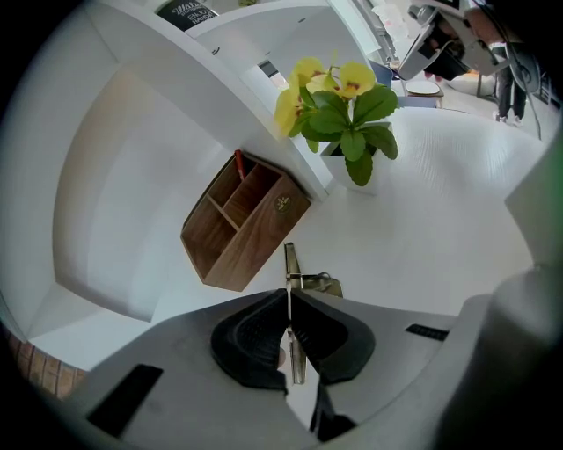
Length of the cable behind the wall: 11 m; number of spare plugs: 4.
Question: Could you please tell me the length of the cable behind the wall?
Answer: The cable behind the wall is 11 m long.

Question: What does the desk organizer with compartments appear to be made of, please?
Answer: It looks like wood.

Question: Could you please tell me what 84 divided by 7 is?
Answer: 84 divided by 7 is 12.

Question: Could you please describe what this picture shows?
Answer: A dark gripper is above a white surface with a metallic object, a compartmented organizer holding a red item, and a potted plant with yellow flowers, next to white shelving.

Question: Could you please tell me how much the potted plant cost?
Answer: Sorry, the photo can't show that.

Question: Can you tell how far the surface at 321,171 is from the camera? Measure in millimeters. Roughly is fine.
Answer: 187 mm

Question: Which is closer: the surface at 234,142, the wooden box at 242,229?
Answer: the wooden box at 242,229

